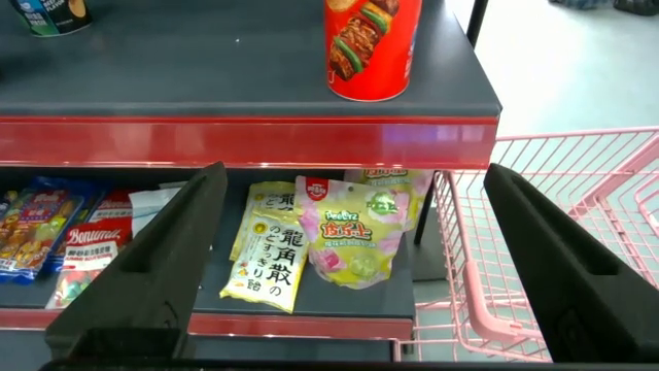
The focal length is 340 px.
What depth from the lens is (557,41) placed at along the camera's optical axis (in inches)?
92.11

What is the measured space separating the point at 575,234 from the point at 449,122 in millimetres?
169

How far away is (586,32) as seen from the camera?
7.909 feet

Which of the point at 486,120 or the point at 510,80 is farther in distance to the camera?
the point at 510,80

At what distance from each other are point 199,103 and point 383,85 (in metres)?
0.138

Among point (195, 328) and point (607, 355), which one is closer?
point (607, 355)

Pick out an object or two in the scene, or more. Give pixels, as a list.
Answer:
- pink cart [459,278]

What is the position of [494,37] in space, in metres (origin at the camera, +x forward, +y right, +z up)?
(2.390, 1.209, 1.066)

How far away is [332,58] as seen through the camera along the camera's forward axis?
0.242 meters

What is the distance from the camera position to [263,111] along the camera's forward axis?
251 millimetres

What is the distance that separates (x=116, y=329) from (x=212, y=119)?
20.9cm

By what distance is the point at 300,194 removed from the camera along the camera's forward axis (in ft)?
1.705

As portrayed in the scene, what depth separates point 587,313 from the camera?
0.243 ft

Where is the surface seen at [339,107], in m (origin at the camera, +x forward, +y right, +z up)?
(0.248, 0.010, 0.058)

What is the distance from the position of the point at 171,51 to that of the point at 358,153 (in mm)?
216

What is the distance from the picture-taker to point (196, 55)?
31.7 cm

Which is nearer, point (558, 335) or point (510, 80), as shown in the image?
point (558, 335)

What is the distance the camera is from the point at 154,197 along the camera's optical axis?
0.669 metres
